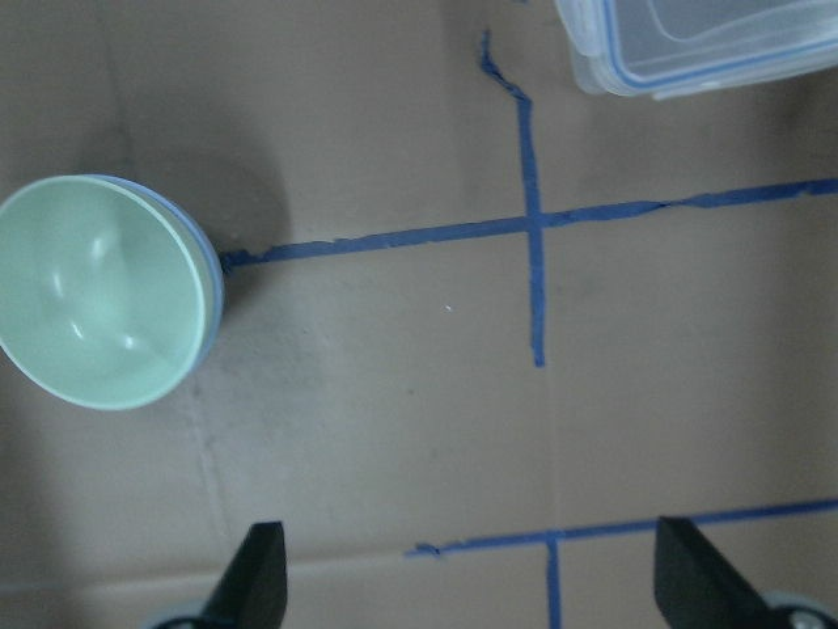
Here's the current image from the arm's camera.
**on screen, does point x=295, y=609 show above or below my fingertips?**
Below.

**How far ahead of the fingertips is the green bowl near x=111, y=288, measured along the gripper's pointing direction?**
~0.25 meters.

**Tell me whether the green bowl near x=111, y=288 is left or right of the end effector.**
Left.

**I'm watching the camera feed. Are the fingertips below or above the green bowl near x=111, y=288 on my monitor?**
Below.

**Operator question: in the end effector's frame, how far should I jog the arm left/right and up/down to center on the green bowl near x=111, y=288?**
Left 0.22 meters and up 0.05 meters.

